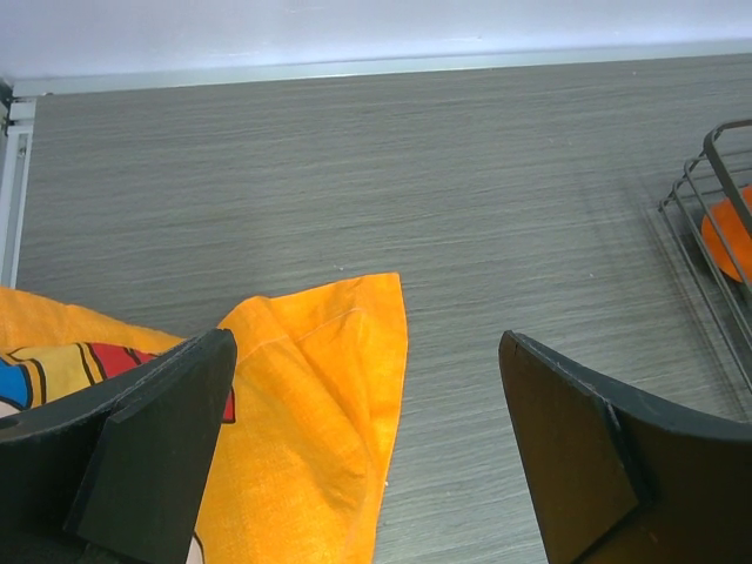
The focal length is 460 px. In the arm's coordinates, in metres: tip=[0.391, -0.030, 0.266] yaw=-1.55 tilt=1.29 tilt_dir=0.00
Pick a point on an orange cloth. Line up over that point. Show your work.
Orange cloth: pixel (306, 411)
Going straight down, the gripper lands at: (350, 421)
Offset right in the image ≈ -0.033 m
Offset up in the image ≈ 0.006 m
Image right, in the arm's axes = (cos(yaw), sin(yaw)) = (cos(-1.55), sin(-1.55)) = (0.021, -1.000)
Image up, in the arm's axes = (-sin(yaw), cos(yaw)) = (1.000, 0.021)
Move = offset right × image right + offset up × image up = -0.033 × (0.021, -1.000) + 0.006 × (1.000, 0.021) = (0.005, 0.033) m
New position = tip + move = (0.391, -0.030) + (0.005, 0.033) = (0.396, 0.003) m
Distance to move = √(0.005² + 0.033²) = 0.033 m
Lined up to begin with (within 0.02 m)? 0.033 ≥ 0.02, so no
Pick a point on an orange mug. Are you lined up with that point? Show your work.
Orange mug: pixel (731, 241)
Going straight down, the gripper lands at: (350, 421)
Offset right in the image ≈ 0.338 m
Offset up in the image ≈ 0.154 m
Image right, in the arm's axes = (cos(yaw), sin(yaw)) = (cos(-1.55), sin(-1.55)) = (0.021, -1.000)
Image up, in the arm's axes = (-sin(yaw), cos(yaw)) = (1.000, 0.021)
Move = offset right × image right + offset up × image up = 0.338 × (0.021, -1.000) + 0.154 × (1.000, 0.021) = (0.161, -0.335) m
New position = tip + move = (0.391, -0.030) + (0.161, -0.335) = (0.552, -0.365) m
Distance to move = √(0.161² + (-0.335)²) = 0.372 m
Lined up (within 0.02 m)? 0.372 ≥ 0.02, so no
